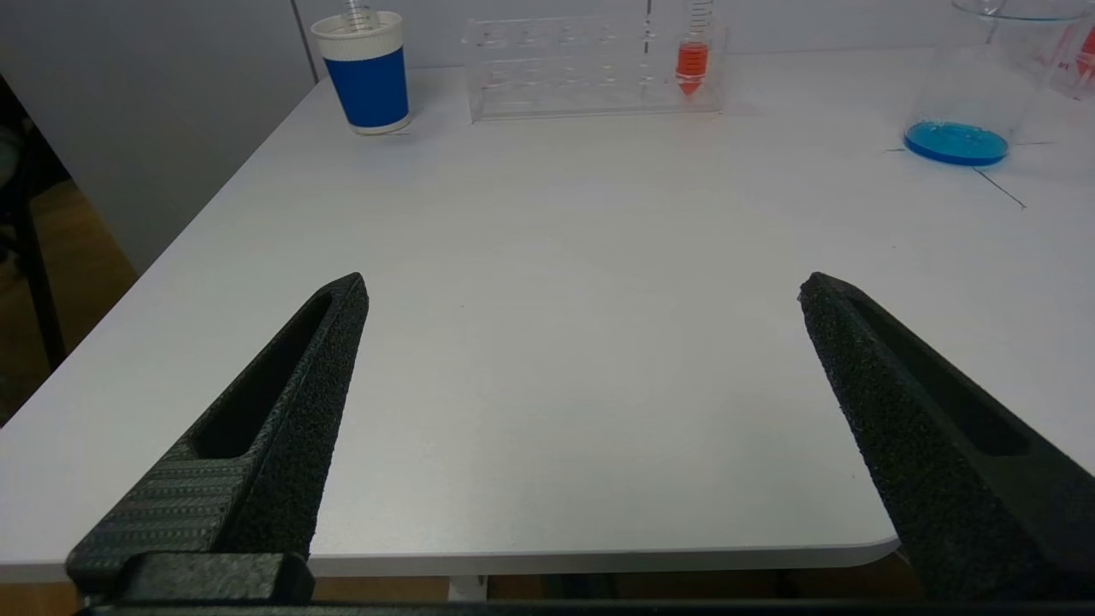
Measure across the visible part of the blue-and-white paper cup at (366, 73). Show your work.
Actual size: about 6.7 cm
Edges: (331, 77), (405, 70)
Size in the image = sqrt((405 - 331)^2 + (77 - 70)^2) = 74 px
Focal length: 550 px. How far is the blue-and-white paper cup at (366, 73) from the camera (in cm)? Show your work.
Depth = focal length * actual size / size in the image = 550 * 6.7 / 74 = 49.8 cm
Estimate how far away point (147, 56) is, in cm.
71.7
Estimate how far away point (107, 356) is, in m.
0.319
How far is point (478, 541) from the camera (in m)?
0.220
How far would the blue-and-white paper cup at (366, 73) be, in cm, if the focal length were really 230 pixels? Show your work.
Depth = focal length * actual size / size in the image = 230 * 6.7 / 74 = 20.8 cm
